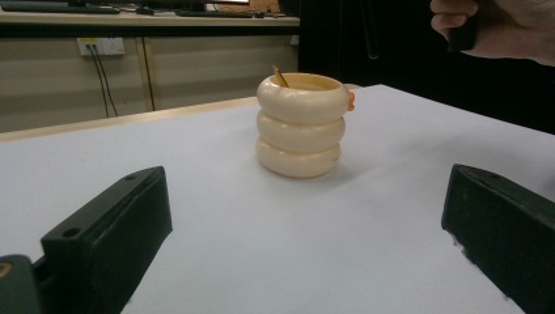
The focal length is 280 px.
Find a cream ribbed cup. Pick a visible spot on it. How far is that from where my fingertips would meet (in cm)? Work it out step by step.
Where the fingertips would meet: at (301, 176), depth ≈ 11.4 cm
Cream ribbed cup: at (301, 124), depth ≈ 28.8 cm
Forward = object depth − fingertip depth = 28.8 − 11.4 = 17.4 cm
Right of the fingertips ≈ 1.5 cm
Down from the fingertips ≈ -4.0 cm
Total distance = √(forward² + right² + down²) = √(17.4² + 1.5² + (-4.0)²) = 17.9 cm
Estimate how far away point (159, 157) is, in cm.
34.3
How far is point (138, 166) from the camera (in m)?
0.323
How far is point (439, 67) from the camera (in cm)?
106.8
